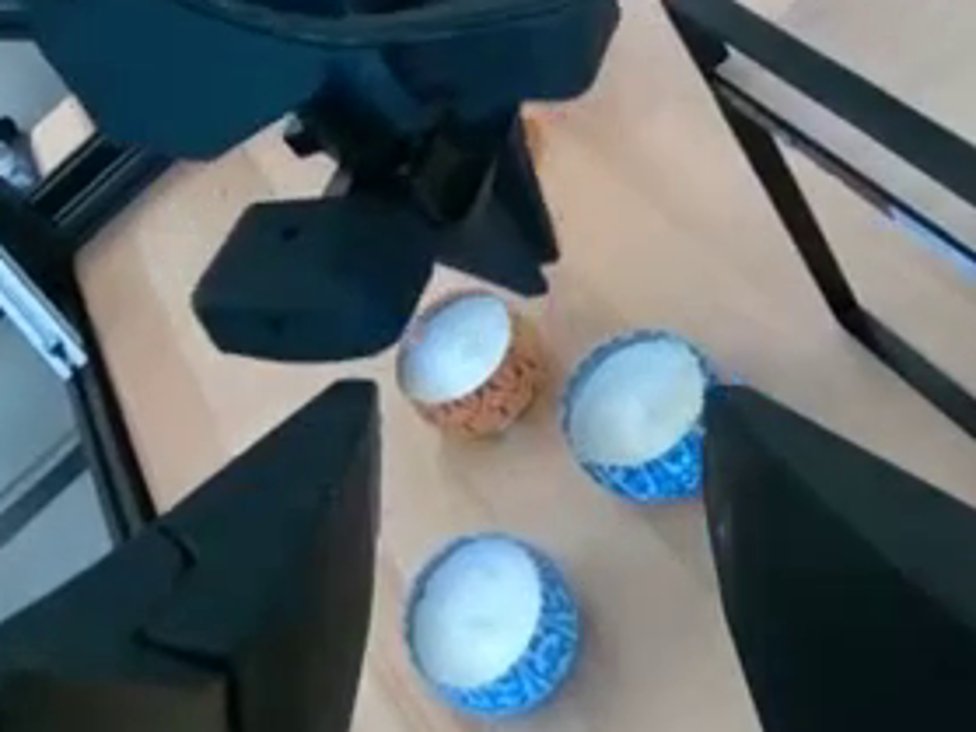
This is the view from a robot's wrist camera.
the blue-patterned candle bowl near column 494, row 635 breadth: 0.07 m.
the blue-patterned candle bowl near column 494, row 635 distance from lens: 0.40 m.
